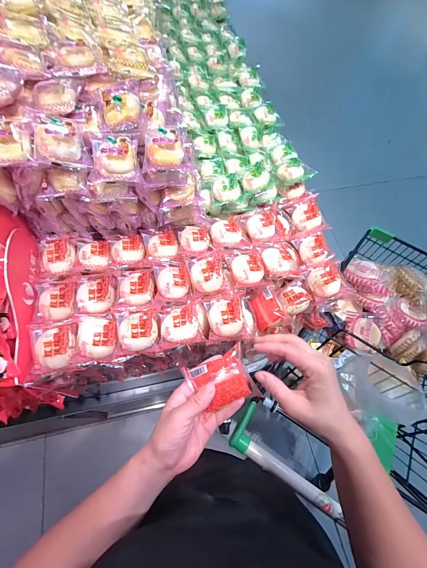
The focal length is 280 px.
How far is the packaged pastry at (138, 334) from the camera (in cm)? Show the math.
Edge pixels: (137, 311), (137, 352)
True size ≈ 6.2 cm
Apparent size = 352 − 311 = 41 px
Depth = focal length × true size / apparent size = 280 × 6.2 / 41 = 42.3 cm
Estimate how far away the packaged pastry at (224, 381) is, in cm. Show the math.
Edge pixels: (189, 387), (244, 365)
True size ≈ 7.8 cm
Apparent size = √((244 − 189)² + (387 − 365)²) = 59 px
Depth = focal length × true size / apparent size = 280 × 7.8 / 59 = 37.0 cm
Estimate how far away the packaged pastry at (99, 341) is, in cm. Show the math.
Edge pixels: (96, 317), (96, 361)
True size ≈ 6.7 cm
Apparent size = 361 − 317 = 44 px
Depth = focal length × true size / apparent size = 280 × 6.7 / 44 = 42.6 cm
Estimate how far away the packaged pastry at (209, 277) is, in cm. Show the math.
Edge pixels: (199, 256), (213, 295)
True size ≈ 7.1 cm
Apparent size = √((213 − 199)² + (295 − 256)²) = 41 px
Depth = focal length × true size / apparent size = 280 × 7.1 / 41 = 48.5 cm
